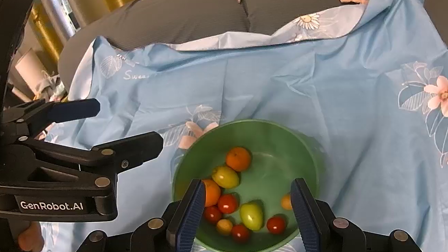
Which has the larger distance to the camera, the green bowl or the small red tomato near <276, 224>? The green bowl.
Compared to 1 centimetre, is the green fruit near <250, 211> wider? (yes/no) Yes.
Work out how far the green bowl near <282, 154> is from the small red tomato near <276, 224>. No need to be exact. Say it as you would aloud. Eleven centimetres.
